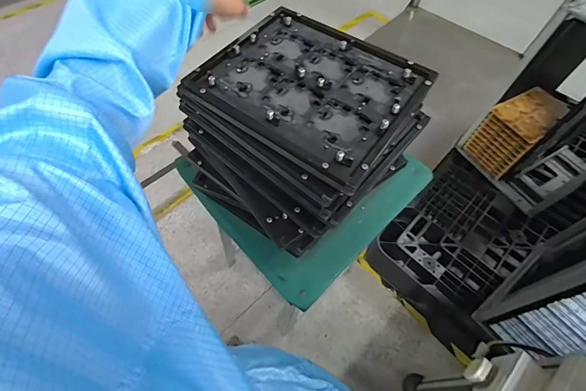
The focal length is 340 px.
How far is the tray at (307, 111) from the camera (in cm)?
47.8
